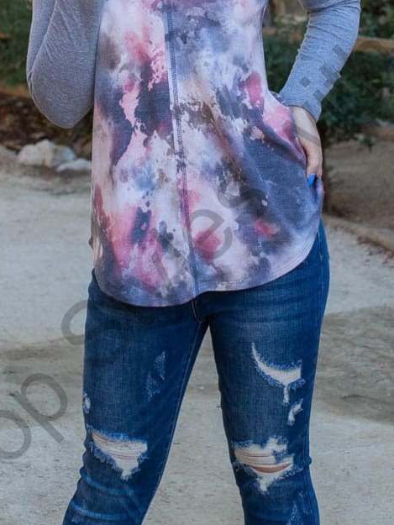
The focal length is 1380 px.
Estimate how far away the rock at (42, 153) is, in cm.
870.3
